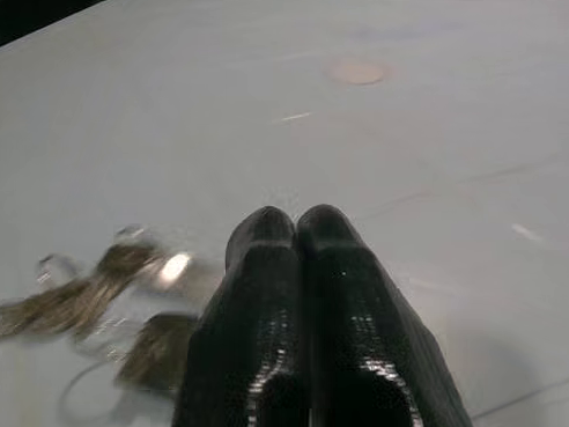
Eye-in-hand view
camera to point 1,380 distance pls
Use m.
=> Estimated at 0.16 m.
Which is closest to the camera between point 381,86 and the keys @ 82,301?
=> Looks like the keys @ 82,301.
Looking at this photo, what's the depth of point 12,377 in m?
=> The depth is 0.16 m.
Judge whether point 238,175 lies more than 0.1 m away from the camera.
=> Yep.
Depth reading at point 50,140 in m?
=> Looks like 0.30 m.
Point 238,175 to point 12,377, how far in m?
=> Around 0.15 m, point to point.
